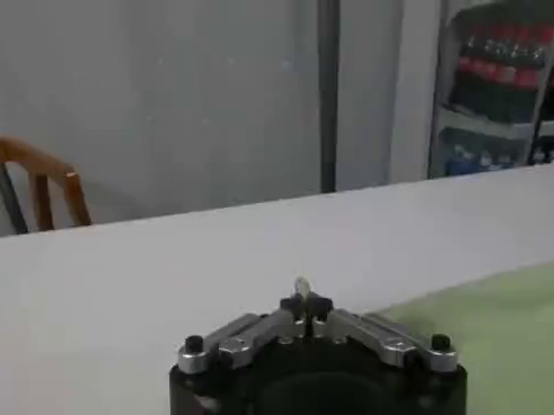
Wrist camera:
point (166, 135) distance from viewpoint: 1.40 metres
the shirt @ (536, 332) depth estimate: 0.25 metres
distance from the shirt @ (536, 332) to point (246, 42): 1.32 metres
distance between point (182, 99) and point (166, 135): 0.15 metres
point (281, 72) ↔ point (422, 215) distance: 1.14 metres
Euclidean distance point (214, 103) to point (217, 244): 1.12 metres
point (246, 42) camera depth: 1.34 metres
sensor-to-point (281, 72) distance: 1.42 metres
